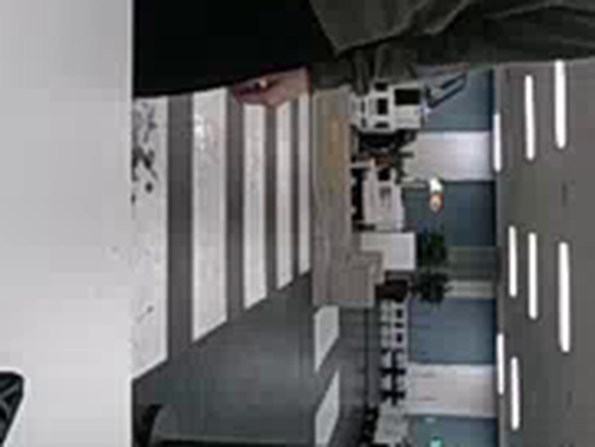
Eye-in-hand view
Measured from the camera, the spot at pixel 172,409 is 3.0m away.
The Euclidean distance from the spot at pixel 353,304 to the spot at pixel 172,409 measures 3.9m.
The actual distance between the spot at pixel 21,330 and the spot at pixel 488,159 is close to 9.4m.
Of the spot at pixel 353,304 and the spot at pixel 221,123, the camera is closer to the spot at pixel 221,123.
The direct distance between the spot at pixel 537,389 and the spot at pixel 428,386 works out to 1.5m.
